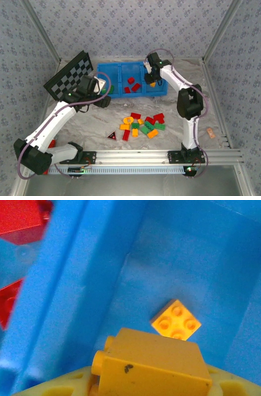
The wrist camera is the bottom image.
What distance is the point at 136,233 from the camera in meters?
0.18

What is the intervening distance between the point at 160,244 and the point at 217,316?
0.283 feet

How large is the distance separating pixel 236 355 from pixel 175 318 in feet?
0.23

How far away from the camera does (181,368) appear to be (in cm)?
6.5

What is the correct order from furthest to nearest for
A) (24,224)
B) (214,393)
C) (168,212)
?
(168,212), (24,224), (214,393)

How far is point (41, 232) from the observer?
16.2 cm

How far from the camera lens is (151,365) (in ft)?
0.21

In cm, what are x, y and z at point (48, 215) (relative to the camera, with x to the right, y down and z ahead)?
(-6.4, -6.5, 15.5)

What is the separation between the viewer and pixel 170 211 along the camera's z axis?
17.9 centimetres

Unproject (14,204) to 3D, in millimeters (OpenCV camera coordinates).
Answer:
(-87, -70, 149)

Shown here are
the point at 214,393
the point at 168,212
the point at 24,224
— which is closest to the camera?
the point at 214,393

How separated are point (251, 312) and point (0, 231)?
8.65 inches

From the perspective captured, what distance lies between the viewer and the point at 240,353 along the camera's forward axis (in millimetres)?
166

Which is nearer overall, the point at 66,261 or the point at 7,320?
the point at 66,261

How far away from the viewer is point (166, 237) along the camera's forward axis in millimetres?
180

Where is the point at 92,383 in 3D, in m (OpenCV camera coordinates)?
(-0.015, 0.034, 0.076)

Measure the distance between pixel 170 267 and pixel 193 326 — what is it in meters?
0.06

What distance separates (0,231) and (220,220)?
185 millimetres

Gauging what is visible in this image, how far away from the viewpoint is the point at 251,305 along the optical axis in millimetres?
176

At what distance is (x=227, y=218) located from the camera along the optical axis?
179 millimetres

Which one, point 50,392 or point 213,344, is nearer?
point 50,392

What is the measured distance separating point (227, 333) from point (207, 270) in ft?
0.21
